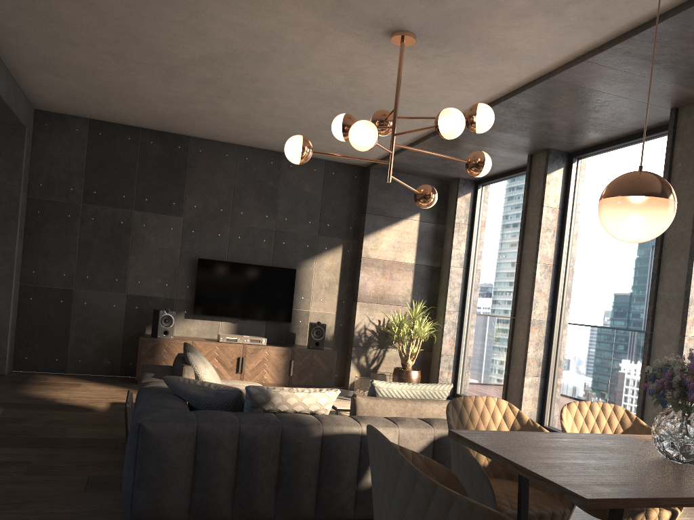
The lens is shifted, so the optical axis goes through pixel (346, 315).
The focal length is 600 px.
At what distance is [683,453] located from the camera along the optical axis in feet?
6.78

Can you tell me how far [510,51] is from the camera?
416 centimetres

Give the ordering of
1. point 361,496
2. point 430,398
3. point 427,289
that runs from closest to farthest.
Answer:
point 361,496 → point 430,398 → point 427,289

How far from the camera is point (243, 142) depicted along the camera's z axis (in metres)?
7.52

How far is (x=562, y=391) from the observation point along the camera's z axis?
6.19 m

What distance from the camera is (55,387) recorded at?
20.6 ft

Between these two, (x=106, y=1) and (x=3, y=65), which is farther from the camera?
(x=3, y=65)

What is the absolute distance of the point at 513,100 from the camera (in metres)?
4.97

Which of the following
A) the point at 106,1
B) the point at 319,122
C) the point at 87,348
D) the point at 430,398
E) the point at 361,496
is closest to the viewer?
the point at 361,496

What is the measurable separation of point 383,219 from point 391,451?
663 cm

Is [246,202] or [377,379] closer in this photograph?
[377,379]

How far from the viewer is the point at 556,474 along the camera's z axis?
1.79 metres

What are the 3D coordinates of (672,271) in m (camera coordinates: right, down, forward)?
(2.55, -0.34, 4.69)

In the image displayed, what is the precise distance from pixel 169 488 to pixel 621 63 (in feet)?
12.8

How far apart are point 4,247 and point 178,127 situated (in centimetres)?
237

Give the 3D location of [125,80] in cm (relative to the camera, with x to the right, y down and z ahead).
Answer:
(-206, -219, 558)

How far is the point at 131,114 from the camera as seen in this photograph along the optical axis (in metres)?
6.75

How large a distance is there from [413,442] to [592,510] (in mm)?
931

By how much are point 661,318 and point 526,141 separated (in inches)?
92.3

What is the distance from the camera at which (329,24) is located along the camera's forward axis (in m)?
4.03

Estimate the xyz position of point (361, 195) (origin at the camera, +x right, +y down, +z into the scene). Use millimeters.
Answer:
(200, -1639, 8202)

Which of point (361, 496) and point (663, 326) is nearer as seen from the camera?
point (361, 496)

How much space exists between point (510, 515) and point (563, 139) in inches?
181
